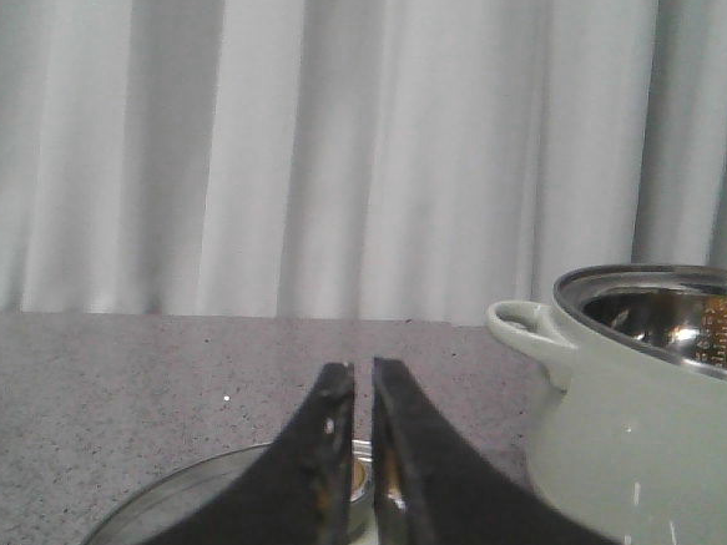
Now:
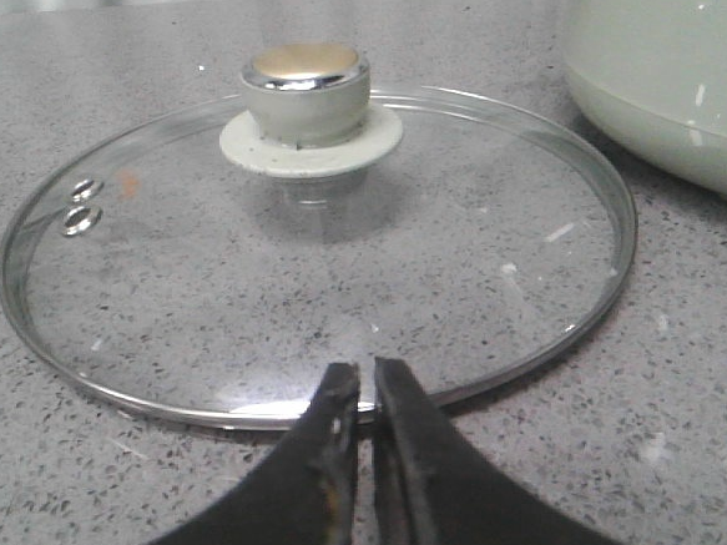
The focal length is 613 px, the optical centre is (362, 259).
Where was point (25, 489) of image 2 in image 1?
out of view
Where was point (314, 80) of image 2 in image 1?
hidden
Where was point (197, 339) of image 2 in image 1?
out of view
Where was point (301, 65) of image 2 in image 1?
hidden
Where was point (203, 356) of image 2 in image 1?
out of view
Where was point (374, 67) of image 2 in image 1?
hidden
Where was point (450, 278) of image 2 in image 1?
out of view
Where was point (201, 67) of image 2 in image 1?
[226, 398]
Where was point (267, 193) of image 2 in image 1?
out of view
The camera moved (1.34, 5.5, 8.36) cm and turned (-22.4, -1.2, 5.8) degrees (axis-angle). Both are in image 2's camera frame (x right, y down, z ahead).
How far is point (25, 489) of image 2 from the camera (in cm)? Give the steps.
Match in image 1: out of view, so can't triangulate
Depth by eye ~ 15.6 cm
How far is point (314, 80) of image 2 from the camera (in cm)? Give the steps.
Match in image 1: hidden, so can't triangulate
Depth by eye ~ 20.8 cm
